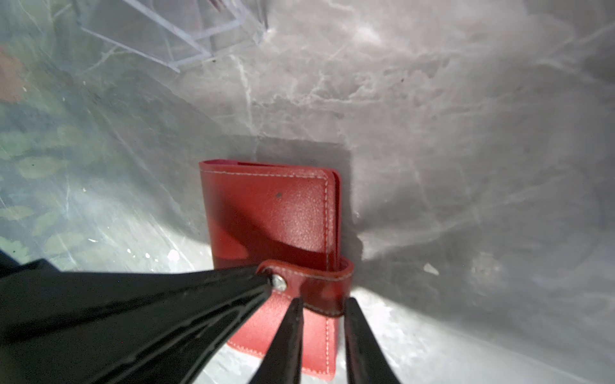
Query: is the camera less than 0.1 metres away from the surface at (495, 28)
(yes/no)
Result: yes
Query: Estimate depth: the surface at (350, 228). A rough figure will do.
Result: The surface at (350, 228) sits 0.10 metres from the camera.
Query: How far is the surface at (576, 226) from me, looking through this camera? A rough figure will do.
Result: The surface at (576, 226) has a depth from the camera of 0.07 metres.
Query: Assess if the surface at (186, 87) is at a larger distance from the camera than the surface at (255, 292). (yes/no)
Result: yes
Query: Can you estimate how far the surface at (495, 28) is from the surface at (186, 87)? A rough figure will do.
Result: A string stretched from the surface at (186, 87) to the surface at (495, 28) would measure 0.14 metres.
